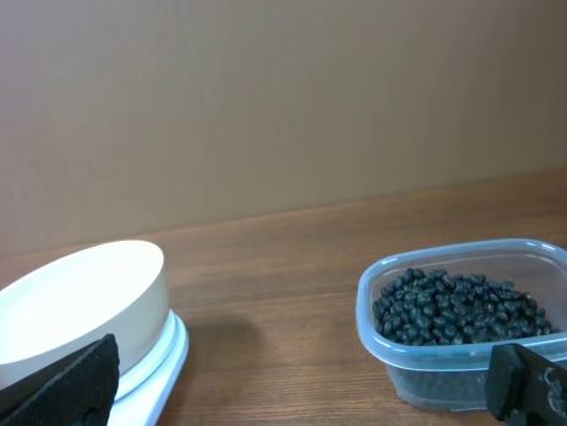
how much do i slide the jaws over and up or down so they're lined up on the scale at (148, 381)
(in m) Reply in plain English.
Move 0.135 metres left and 0.188 metres down.
To center the gripper on the bowl at (93, 295), go left or right? Reply in plain English.
Confirmed: left.
if the hand moves 0.5 metres straight ahead, does it still fall short of the bowl at (93, 295)
Nope
How far back from the lens is the scale at (148, 381)? (in m) Reply in plain English.
Approximately 0.324 metres.
